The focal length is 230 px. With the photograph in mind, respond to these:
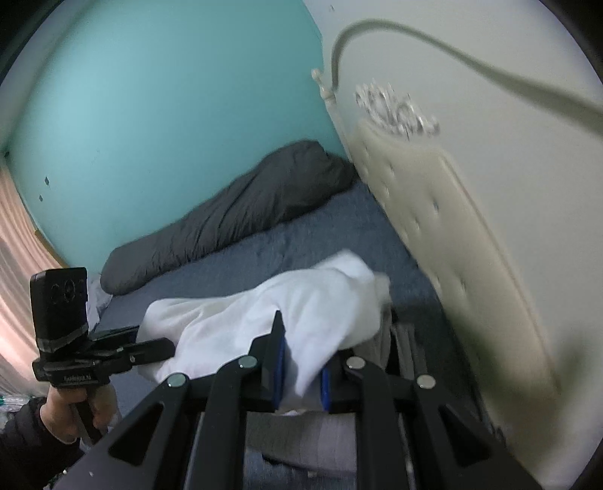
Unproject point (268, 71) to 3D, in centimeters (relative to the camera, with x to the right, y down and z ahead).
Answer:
(-15.9, -87.3, 81.5)

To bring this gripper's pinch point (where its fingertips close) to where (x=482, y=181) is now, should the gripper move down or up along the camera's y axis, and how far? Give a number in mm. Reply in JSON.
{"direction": "up", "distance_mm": 127}

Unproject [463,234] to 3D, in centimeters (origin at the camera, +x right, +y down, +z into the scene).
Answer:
(22.8, -3.7, 27.4)

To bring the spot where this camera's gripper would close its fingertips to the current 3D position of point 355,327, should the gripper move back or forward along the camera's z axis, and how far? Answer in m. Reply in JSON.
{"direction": "back", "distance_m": 0.045}

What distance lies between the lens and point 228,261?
1029 mm

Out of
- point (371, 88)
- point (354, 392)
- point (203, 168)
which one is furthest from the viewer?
point (203, 168)

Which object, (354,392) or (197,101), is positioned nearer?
(354,392)

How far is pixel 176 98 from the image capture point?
83.8cm

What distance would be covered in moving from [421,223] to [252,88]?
0.97 metres

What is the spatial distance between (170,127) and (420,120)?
1.20m

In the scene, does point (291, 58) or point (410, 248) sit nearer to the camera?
point (410, 248)

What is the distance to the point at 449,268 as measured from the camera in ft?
1.21

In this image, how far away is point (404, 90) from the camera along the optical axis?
0.848ft

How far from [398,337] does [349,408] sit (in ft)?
1.20

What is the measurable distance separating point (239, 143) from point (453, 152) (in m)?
1.07

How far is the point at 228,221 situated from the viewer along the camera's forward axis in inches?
40.61

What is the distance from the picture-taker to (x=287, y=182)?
925 millimetres

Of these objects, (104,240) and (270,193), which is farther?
(104,240)

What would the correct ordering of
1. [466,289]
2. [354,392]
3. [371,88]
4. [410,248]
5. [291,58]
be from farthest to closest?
[291,58]
[410,248]
[371,88]
[466,289]
[354,392]

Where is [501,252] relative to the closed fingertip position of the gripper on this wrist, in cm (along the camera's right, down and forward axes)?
(23.5, -4.6, 7.5)

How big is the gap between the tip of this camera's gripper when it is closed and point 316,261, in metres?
0.66

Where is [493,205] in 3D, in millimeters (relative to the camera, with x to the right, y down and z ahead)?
(215, -62, 193)

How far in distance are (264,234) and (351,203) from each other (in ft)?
1.35

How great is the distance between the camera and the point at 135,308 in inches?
43.03

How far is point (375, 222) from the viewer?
0.76 m

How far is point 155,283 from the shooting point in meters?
1.18

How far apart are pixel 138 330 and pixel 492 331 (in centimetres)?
44.3
